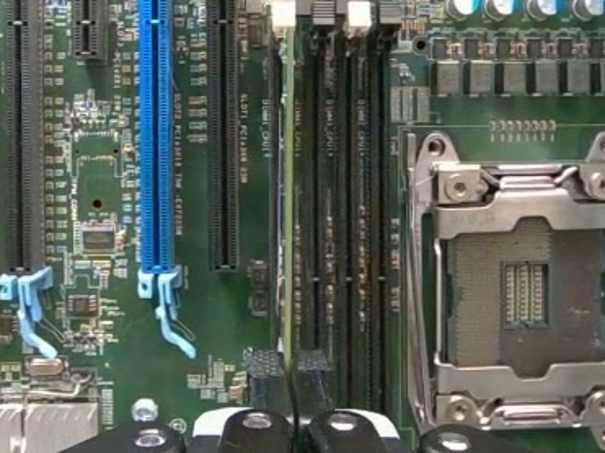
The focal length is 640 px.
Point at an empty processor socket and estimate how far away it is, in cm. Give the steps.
Location: (524, 285)
Opposite edges: (527, 163), (527, 427)
Size in the image = 427 - 163 = 264 px
True size: about 8.4 cm
Distance from the camera = focal length * true size / size in the image = 640 * 8.4 / 264 = 20.4 cm
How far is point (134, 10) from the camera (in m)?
0.204
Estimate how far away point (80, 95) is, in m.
0.203
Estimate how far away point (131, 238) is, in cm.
20.4
